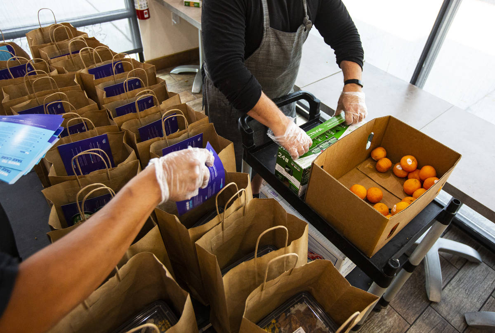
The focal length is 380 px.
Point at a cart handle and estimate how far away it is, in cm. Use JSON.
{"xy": [279, 103], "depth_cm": 142.2}
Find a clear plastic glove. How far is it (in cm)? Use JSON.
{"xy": [182, 173], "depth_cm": 93.0}
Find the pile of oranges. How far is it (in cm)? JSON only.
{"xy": [400, 171], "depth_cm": 129.9}
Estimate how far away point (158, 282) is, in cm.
108.9
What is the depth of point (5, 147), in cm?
120.3
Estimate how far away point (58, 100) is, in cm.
159.3
